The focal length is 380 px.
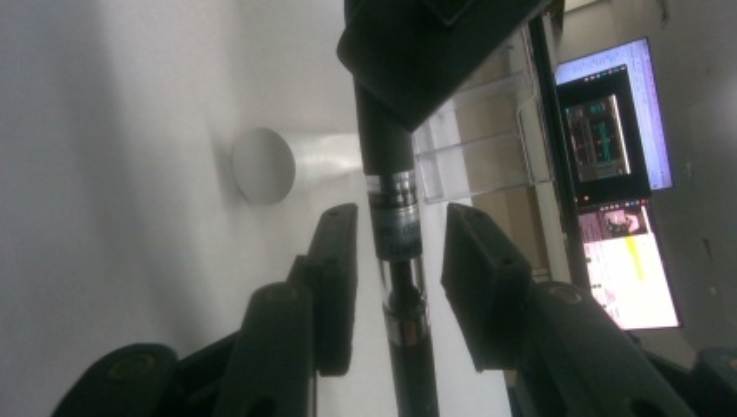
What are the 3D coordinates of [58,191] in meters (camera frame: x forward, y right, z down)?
(0.089, -0.074, -0.004)

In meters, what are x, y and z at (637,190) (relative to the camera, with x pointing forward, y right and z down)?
(1.378, 0.989, -0.067)

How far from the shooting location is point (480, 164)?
29.8 cm

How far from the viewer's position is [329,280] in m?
0.067

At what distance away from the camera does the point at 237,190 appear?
0.459 feet

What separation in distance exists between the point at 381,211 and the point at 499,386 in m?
0.478

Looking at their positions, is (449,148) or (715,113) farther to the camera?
(715,113)

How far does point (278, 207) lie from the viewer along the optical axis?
0.159 metres

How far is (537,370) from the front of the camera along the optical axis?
6.4 cm

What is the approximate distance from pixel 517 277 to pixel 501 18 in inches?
1.77

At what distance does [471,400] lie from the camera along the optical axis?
36.2cm

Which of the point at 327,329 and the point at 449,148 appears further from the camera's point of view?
the point at 449,148

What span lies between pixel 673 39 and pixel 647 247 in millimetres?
2013

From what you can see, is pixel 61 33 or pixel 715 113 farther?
pixel 715 113

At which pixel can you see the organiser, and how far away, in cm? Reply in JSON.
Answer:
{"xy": [485, 138], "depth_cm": 29.3}

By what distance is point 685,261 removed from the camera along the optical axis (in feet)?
9.016

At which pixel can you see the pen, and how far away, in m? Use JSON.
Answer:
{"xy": [393, 216], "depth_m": 0.086}

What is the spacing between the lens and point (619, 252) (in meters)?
1.523

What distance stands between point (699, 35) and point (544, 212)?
2.180m
